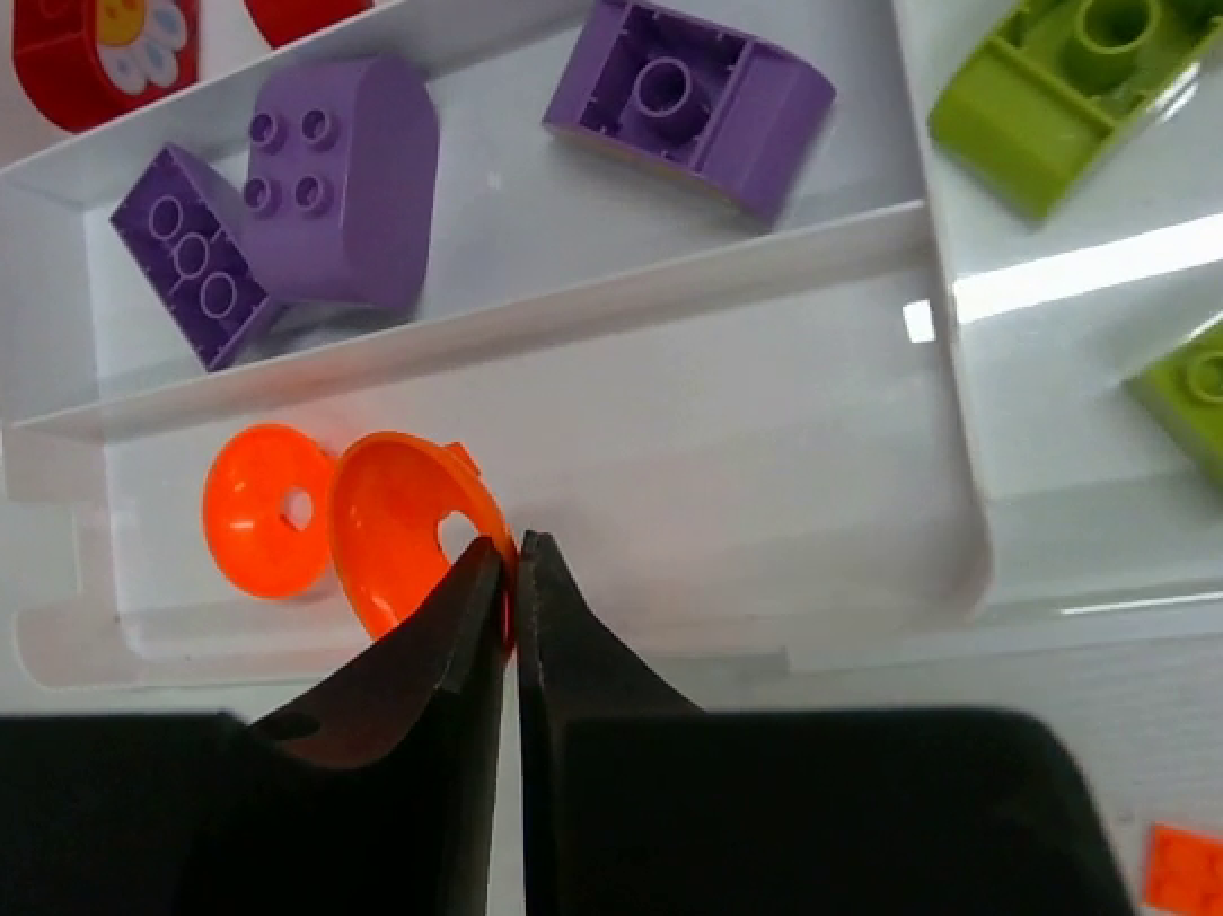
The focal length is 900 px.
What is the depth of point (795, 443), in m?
0.204
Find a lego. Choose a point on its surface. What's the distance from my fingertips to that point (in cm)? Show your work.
Where the fingertips would meet: at (515, 555), depth ≈ 14.9 cm
Lego: at (664, 89), depth ≈ 20.0 cm
Forward = object depth - fingertip depth = 20.0 - 14.9 = 5.1 cm
Right of the fingertips ≈ 3.2 cm
Down from the fingertips ≈ -9.8 cm
Distance = sqrt(forward^2 + right^2 + down^2) = sqrt(5.1^2 + 3.2^2 + (-9.8)^2) = 11.5 cm
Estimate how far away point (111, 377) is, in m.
0.294
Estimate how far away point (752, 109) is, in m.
0.189
